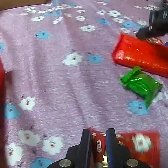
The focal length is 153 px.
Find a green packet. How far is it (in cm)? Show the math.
Position in the image: (141, 84)
Opposite edges: (127, 72), (155, 97)
Size in the image = sqrt((155 - 127)^2 + (97 - 72)^2) = 38 px
Real size: about 4.6 cm
Distance = focal length * real size / size in the image = 153 * 4.6 / 38 = 18.5 cm
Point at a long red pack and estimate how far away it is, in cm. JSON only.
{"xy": [145, 55], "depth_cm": 20.2}
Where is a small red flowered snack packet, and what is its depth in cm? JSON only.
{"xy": [140, 147], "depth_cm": 13.1}
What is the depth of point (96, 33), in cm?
25.1
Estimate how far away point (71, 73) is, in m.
0.191
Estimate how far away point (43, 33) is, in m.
0.242
